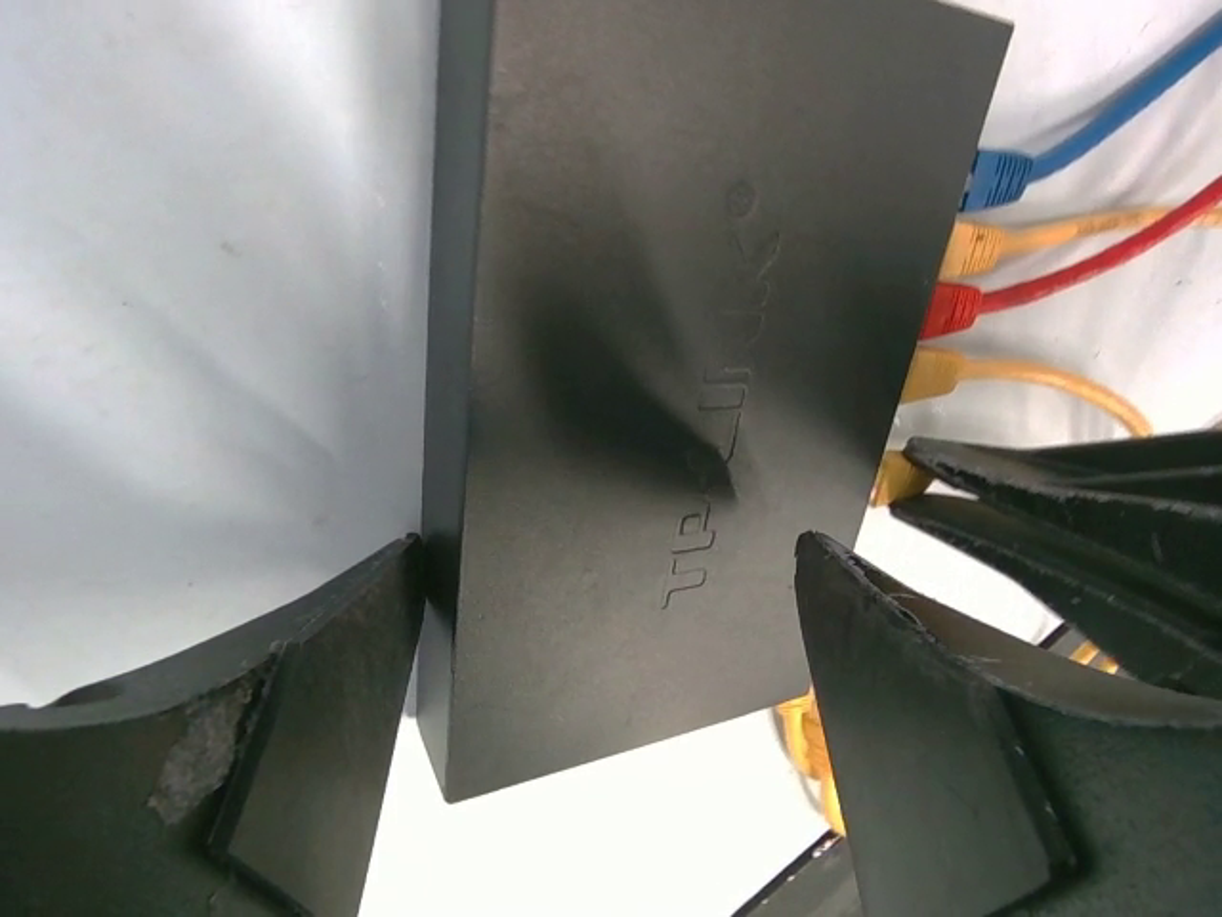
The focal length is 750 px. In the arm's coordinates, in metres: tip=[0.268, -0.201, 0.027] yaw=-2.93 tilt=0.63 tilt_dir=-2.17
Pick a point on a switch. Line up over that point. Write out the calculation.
Switch: at (688, 344)
Going straight down, the gripper lands at: (608, 552)
Gap right in the image ≈ 0.012 m
Gap up in the image ≈ 0.043 m
Image right, in the arm's axes = (cos(yaw), sin(yaw)) = (cos(-2.93), sin(-2.93)) = (-0.978, -0.210)
Image up, in the arm's axes = (-sin(yaw), cos(yaw)) = (0.210, -0.978)
Move = gap right × image right + gap up × image up = 0.012 × (-0.978, -0.210) + 0.043 × (0.210, -0.978) = (-0.003, -0.045) m
Goal = tip + move = (0.268, -0.201) + (-0.003, -0.045) = (0.265, -0.246) m
Distance to move = √((-0.003)² + (-0.045)²) = 0.045 m
Already lined up (within 0.02 m)? 0.045 ≥ 0.02, so no
